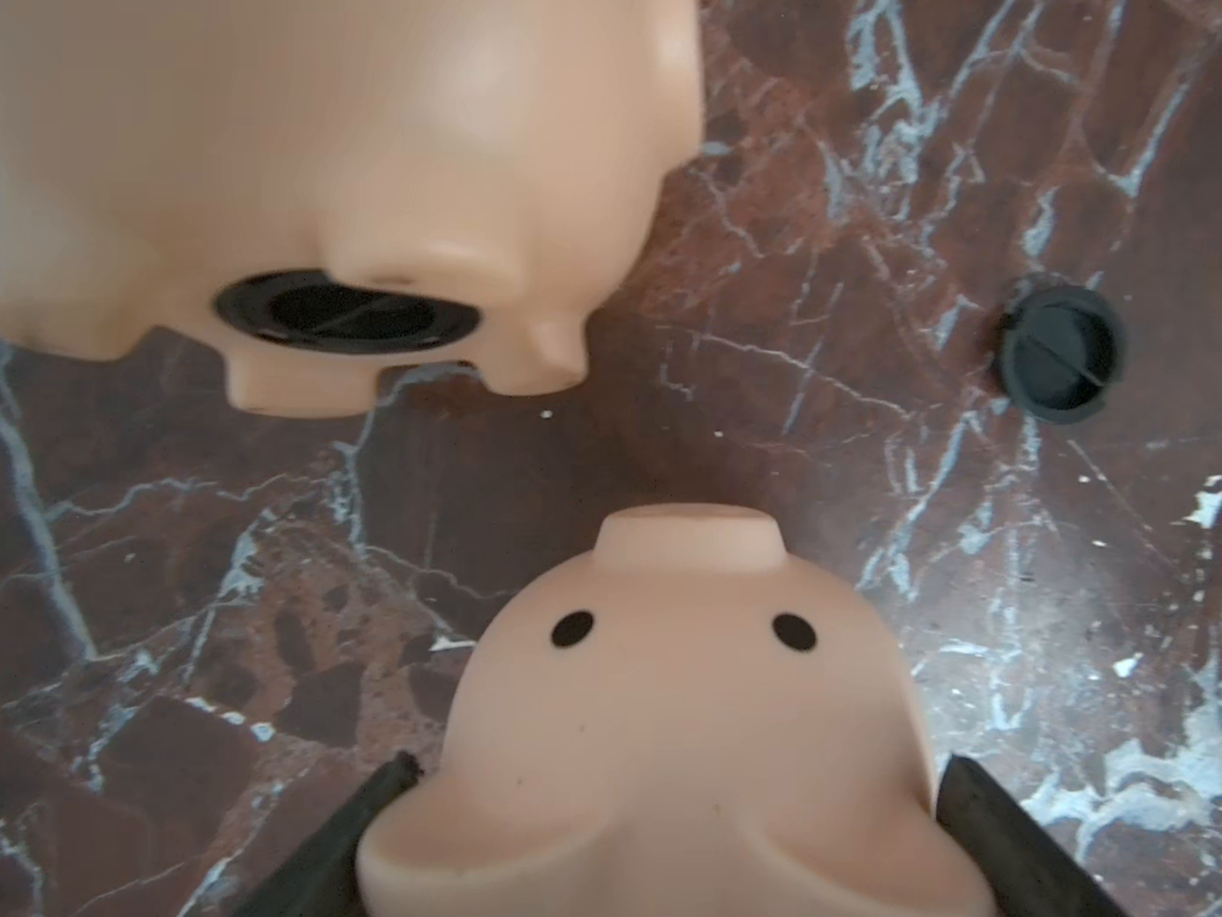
I'm curious how wide the loose black plug at x=1059, y=356 is.
Answer:
Around 1.4in
How much distance separates the camera from the peach piggy bank at x=690, y=716?
Answer:
Around 3.4in
So how far is the tan piggy bank at x=313, y=112 from the peach piggy bank at x=690, y=716?
Answer:
Around 3.5in
If you measured from the camera, would the tan piggy bank at x=313, y=112 or the loose black plug at x=1059, y=356 be closer?
Answer:
The tan piggy bank
